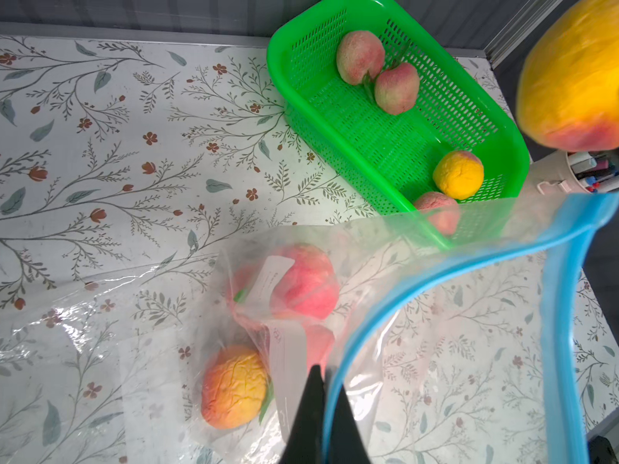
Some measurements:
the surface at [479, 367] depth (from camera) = 37.5 centimeters
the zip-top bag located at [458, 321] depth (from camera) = 38.6 centimeters
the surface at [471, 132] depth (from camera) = 42.9 centimeters
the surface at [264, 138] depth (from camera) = 38.8 centimeters
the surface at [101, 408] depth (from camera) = 26.9 centimeters
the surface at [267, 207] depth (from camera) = 36.2 centimeters
